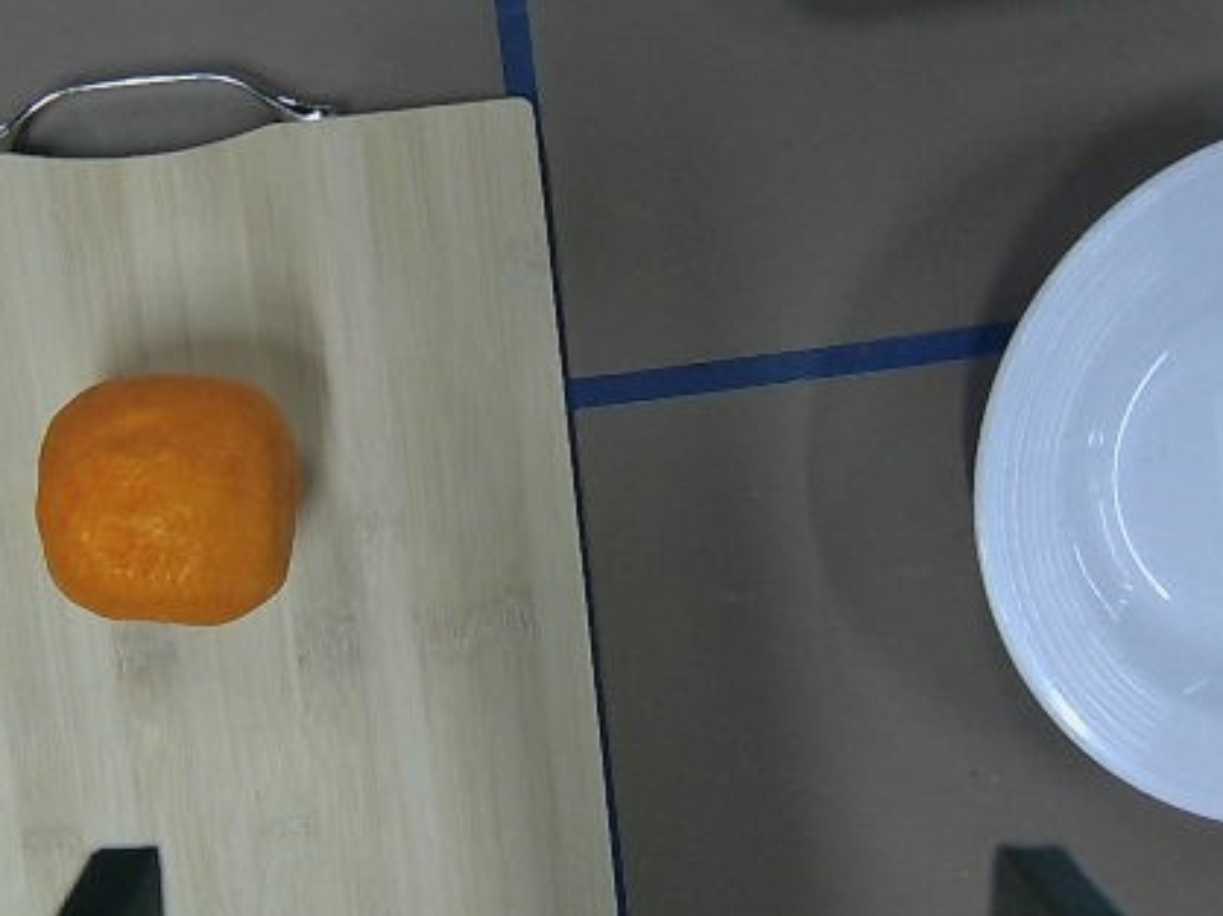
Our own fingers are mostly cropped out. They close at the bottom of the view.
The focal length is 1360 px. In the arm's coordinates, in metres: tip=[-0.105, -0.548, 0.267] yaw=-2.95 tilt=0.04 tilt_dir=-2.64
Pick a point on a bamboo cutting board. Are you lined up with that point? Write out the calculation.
Bamboo cutting board: at (358, 771)
Spot straight below the gripper: (476, 492)
Gap right in the image: about -0.041 m
Gap up in the image: about -0.091 m
Image right, in the arm's axes = (cos(yaw), sin(yaw)) = (cos(-2.95), sin(-2.95)) = (-0.982, -0.190)
Image up, in the arm's axes = (-sin(yaw), cos(yaw)) = (0.190, -0.982)
Move = gap right * image right + gap up * image up = -0.041 * (-0.982, -0.190) + (-0.091) * (0.190, -0.982) = (0.023, 0.097) m
New position = tip + move = (-0.105, -0.548) + (0.023, 0.097) = (-0.082, -0.451) m
Distance to move = sqrt(0.023^2 + 0.097^2) = 0.100 m
Lined up (within 0.02 m)? 0.100 >= 0.02, so no
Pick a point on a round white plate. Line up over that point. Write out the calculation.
Round white plate: at (1186, 434)
Spot straight below the gripper: (476, 492)
Gap right in the image: about 0.231 m
Gap up in the image: about 0.011 m
Image right, in the arm's axes = (cos(yaw), sin(yaw)) = (cos(-2.95), sin(-2.95)) = (-0.982, -0.190)
Image up, in the arm's axes = (-sin(yaw), cos(yaw)) = (0.190, -0.982)
Move = gap right * image right + gap up * image up = 0.231 * (-0.982, -0.190) + 0.011 * (0.190, -0.982) = (-0.225, -0.055) m
New position = tip + move = (-0.105, -0.548) + (-0.225, -0.055) = (-0.330, -0.603) m
Distance to move = sqrt((-0.225)^2 + (-0.055)^2) = 0.232 m
Lined up before the move (within 0.02 m)? 0.232 >= 0.02, so no
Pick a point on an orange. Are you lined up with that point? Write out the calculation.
Orange: at (165, 472)
Spot straight below the gripper: (476, 492)
Gap right in the image: about -0.085 m
Gap up in the image: about 0.020 m
Image right, in the arm's axes = (cos(yaw), sin(yaw)) = (cos(-2.95), sin(-2.95)) = (-0.982, -0.190)
Image up, in the arm's axes = (-sin(yaw), cos(yaw)) = (0.190, -0.982)
Move = gap right * image right + gap up * image up = -0.085 * (-0.982, -0.190) + 0.020 * (0.190, -0.982) = (0.087, -0.003) m
New position = tip + move = (-0.105, -0.548) + (0.087, -0.003) = (-0.018, -0.551) m
Distance to move = sqrt(0.087^2 + (-0.003)^2) = 0.087 m
Lined up (within 0.02 m)? 0.087 >= 0.02, so no
